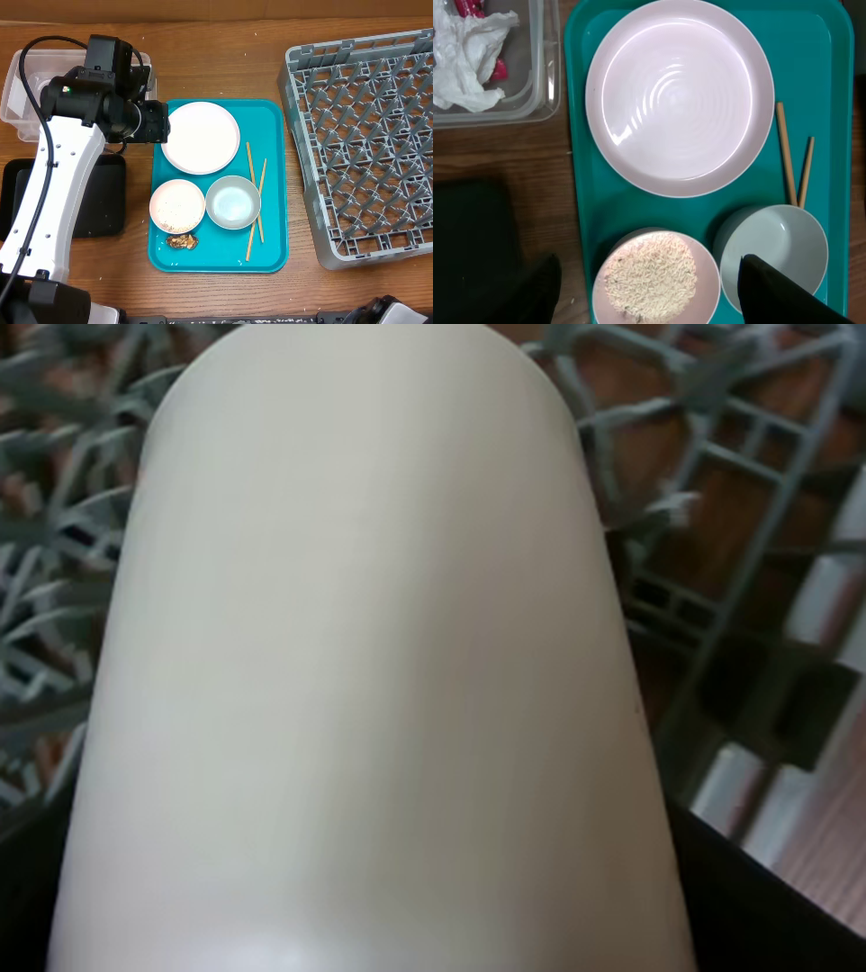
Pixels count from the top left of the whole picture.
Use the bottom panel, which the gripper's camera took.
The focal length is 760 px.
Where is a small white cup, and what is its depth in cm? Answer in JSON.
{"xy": [372, 602], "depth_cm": 7.3}
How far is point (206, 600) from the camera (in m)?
0.078
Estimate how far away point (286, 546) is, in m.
0.078
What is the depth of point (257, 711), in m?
0.069
